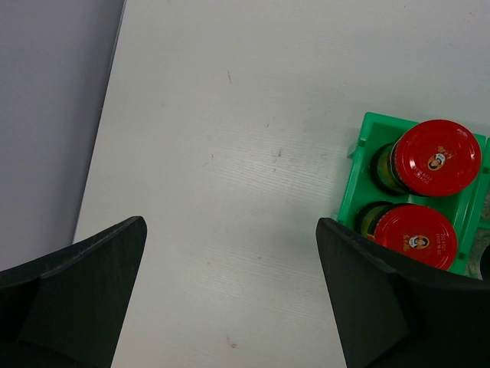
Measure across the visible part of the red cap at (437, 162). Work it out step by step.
Real size ≈ 6.4 cm
Edges: (437, 119), (437, 195)
Apparent size = 195 - 119 = 76 px
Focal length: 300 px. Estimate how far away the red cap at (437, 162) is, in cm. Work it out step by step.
Distance from the camera = focal length * real size / apparent size = 300 * 6.4 / 76 = 25.3 cm
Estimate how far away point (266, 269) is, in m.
0.414
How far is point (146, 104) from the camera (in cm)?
45.7
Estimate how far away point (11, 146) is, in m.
0.378
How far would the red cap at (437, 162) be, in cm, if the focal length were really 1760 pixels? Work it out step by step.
Distance from the camera = focal length * real size / apparent size = 1760 * 6.4 / 76 = 148.2 cm
